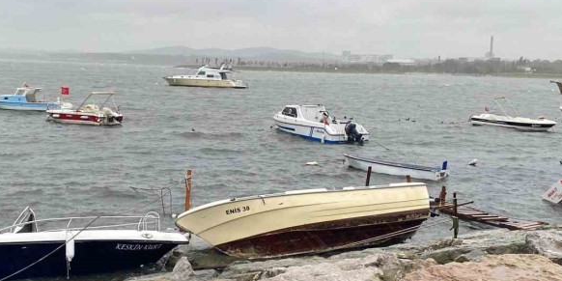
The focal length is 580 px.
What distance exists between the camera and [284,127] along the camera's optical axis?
39.8 m

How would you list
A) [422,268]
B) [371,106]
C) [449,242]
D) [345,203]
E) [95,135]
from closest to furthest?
1. [422,268]
2. [449,242]
3. [345,203]
4. [95,135]
5. [371,106]

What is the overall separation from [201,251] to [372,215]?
14.4 feet

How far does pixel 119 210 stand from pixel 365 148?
19.9 m

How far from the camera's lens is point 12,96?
157 ft

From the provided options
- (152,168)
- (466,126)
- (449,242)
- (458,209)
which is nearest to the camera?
(449,242)

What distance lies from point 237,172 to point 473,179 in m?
10.8

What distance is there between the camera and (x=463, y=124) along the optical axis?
52.5 metres

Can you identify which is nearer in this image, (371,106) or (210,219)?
(210,219)

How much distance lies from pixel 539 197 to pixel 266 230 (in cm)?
1391

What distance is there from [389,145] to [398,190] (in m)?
23.0

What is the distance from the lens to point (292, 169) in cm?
2758

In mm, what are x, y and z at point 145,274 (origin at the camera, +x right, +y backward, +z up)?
(-3072, -12870, -3040)

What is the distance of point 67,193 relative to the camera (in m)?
20.7

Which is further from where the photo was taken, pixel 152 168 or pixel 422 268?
pixel 152 168

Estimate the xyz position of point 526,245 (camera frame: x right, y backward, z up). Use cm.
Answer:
(360, -866, -155)

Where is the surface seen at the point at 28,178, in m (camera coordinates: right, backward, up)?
(-10.37, -23.18, -1.55)

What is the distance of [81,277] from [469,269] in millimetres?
9175

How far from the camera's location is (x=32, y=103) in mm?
47306

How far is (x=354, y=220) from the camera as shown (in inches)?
569

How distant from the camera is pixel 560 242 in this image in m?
8.25

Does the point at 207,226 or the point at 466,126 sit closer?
the point at 207,226

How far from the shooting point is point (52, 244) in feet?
39.8
